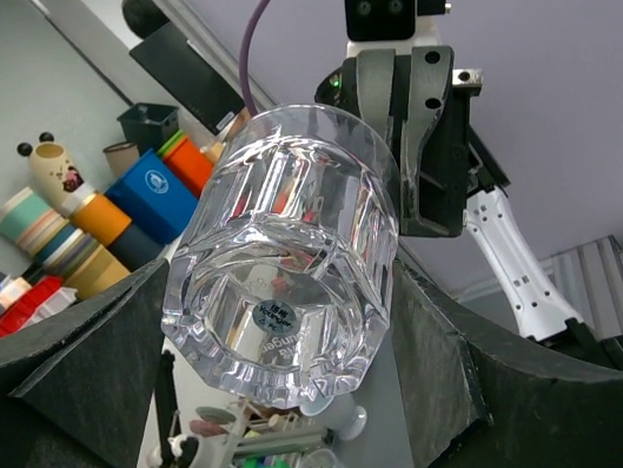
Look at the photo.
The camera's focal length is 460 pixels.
* **further back: the point at x=151, y=112 or the point at x=563, y=301:** point at x=151, y=112
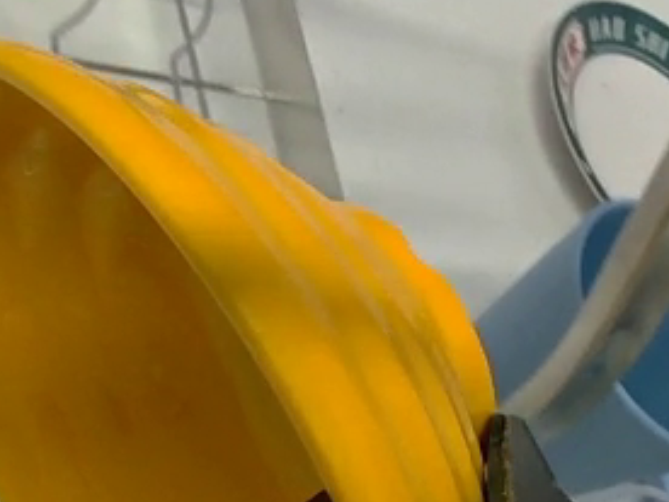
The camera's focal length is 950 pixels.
* **further back: the point at x=309, y=25 or the point at x=27, y=289:** point at x=309, y=25
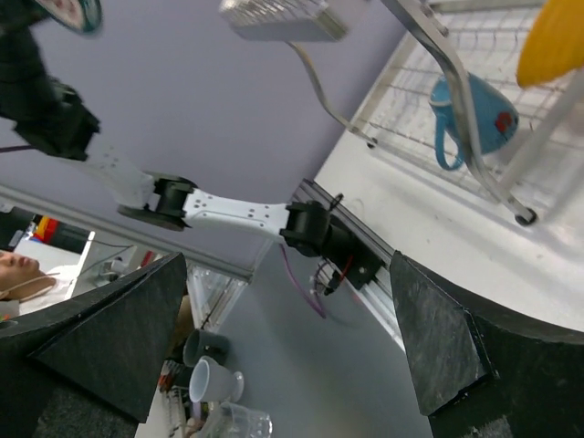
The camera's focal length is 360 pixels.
* **further back: the point at x=292, y=348 or the point at x=495, y=288:** point at x=292, y=348
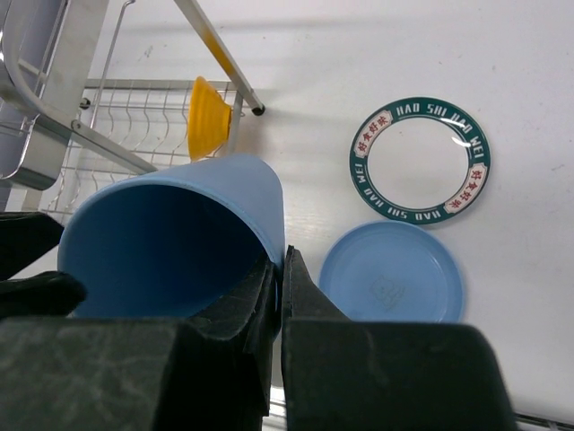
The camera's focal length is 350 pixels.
* **further back: the point at x=192, y=276 or the point at x=234, y=134:** point at x=234, y=134
